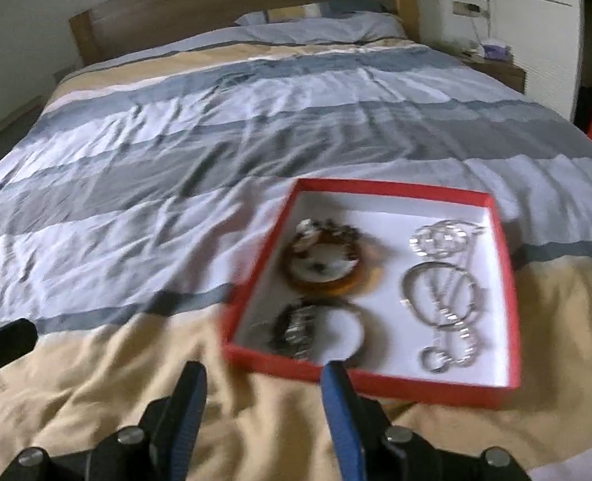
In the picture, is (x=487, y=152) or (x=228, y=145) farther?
(x=228, y=145)

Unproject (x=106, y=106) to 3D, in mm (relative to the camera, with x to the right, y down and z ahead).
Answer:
(-648, -495, 1025)

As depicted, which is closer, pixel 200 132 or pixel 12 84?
pixel 200 132

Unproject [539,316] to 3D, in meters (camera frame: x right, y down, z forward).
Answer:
(0.207, 0.056, 0.233)

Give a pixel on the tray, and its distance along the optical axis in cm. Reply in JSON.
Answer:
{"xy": [256, 283], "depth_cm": 27.7}

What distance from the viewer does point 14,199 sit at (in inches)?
21.85

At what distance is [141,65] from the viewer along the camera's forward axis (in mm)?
1264

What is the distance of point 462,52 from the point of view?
1.565 meters

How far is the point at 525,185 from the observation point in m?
0.367

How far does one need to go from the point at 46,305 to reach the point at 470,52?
6.864ft

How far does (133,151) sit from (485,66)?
165.4cm

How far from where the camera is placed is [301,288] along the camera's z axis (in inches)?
11.62

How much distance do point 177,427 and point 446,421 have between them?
18.7cm

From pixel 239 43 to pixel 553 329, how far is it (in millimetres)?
1475

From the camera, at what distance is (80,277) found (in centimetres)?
33.6

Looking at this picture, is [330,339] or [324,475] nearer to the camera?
[324,475]

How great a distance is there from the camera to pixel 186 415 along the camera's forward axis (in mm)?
83

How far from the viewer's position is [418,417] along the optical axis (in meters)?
0.196
